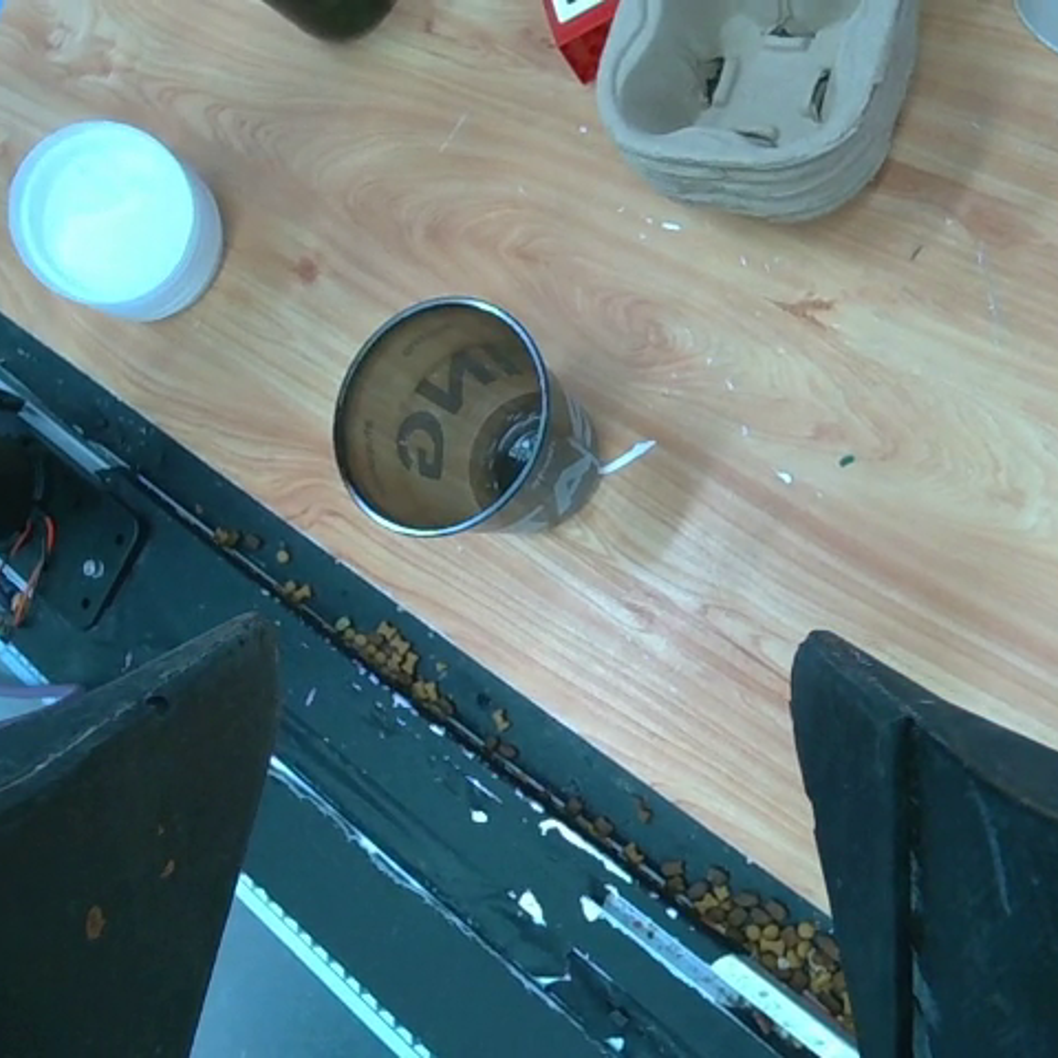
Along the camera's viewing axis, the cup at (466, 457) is 0.386 m out.
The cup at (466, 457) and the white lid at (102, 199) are 0.265 m apart.
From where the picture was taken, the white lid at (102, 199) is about 0.487 m away.
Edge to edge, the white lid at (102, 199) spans 0.094 m.
